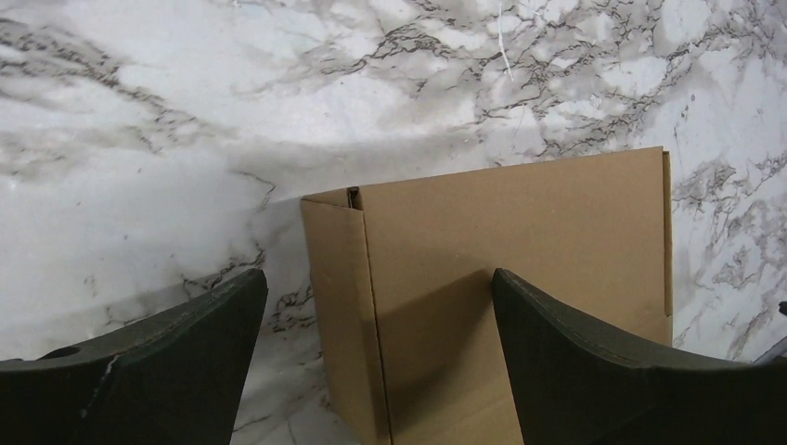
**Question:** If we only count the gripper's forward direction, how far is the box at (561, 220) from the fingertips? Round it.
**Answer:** Around 0.03 m to go.

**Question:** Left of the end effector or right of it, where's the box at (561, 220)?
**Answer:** right

